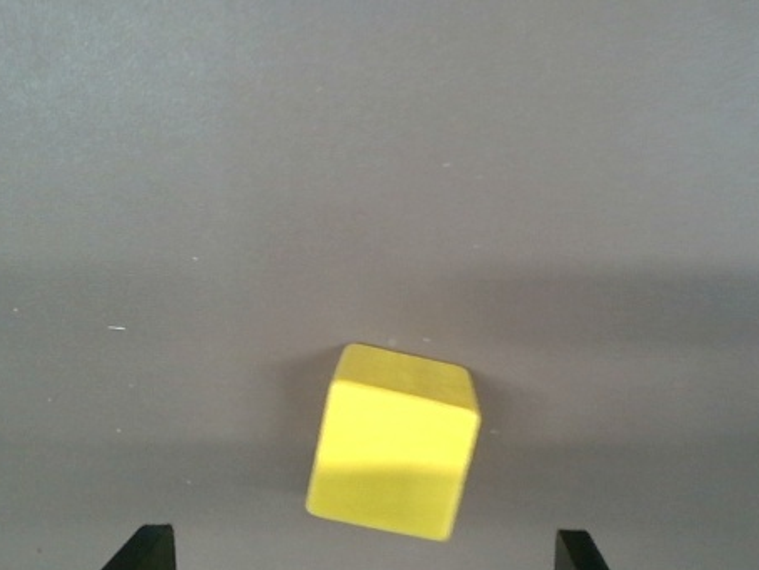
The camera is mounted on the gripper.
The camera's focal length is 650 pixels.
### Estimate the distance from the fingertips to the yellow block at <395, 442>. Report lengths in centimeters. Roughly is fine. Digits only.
5

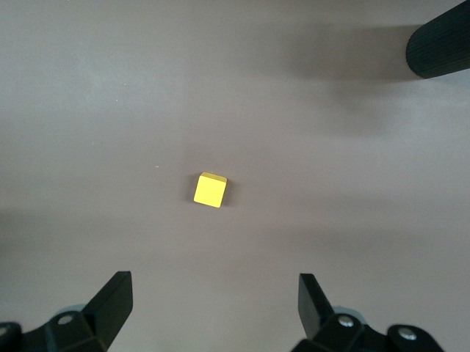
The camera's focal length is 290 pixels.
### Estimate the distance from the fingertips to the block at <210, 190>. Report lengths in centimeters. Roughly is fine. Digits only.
35

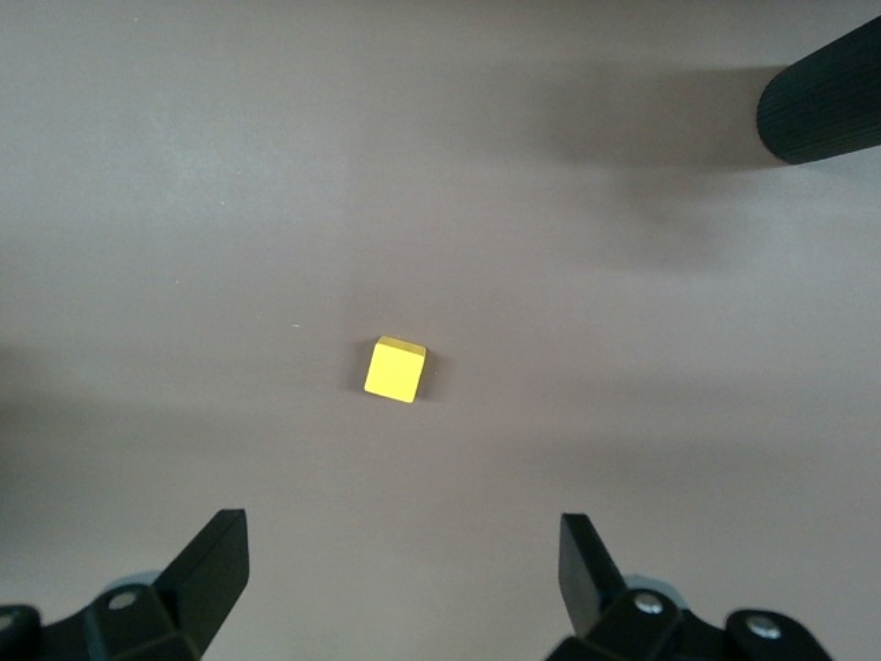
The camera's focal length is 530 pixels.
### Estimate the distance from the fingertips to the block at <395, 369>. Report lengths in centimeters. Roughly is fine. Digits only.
36

